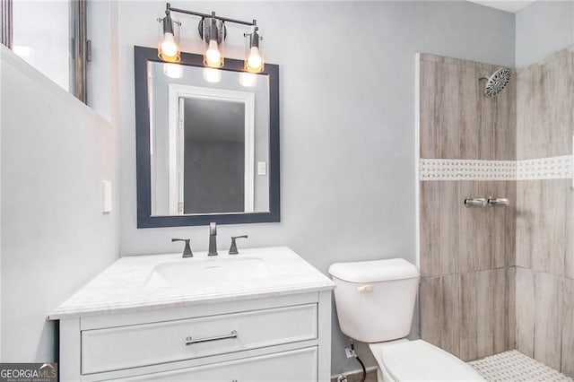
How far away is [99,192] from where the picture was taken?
114cm

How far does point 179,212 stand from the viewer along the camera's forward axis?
1.45m

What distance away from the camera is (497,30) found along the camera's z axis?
2.05m

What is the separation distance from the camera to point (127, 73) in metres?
1.38

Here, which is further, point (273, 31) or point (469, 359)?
point (469, 359)

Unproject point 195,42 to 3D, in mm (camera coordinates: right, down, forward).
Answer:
(-459, -749, 1458)

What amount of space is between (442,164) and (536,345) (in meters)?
1.39

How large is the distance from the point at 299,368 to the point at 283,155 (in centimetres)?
100

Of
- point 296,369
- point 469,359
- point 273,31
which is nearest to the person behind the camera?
point 296,369

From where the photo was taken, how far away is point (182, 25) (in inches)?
56.4

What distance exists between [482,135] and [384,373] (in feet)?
5.38

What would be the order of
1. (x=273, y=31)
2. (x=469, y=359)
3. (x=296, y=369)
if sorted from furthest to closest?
(x=469, y=359) > (x=273, y=31) > (x=296, y=369)

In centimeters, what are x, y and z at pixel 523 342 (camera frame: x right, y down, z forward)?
(165, 106, 202)

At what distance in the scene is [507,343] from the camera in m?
2.06

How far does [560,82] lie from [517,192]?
742 millimetres

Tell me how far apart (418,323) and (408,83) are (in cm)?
151

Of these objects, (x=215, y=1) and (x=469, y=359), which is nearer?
(x=215, y=1)

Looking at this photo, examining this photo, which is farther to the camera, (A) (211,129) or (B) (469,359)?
(B) (469,359)

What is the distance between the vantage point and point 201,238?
148 centimetres

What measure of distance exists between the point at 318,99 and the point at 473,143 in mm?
1130

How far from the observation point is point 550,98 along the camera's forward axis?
188cm

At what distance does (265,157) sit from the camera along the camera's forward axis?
1562 mm

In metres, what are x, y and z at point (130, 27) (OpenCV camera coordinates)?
(-0.75, -0.78, 1.38)
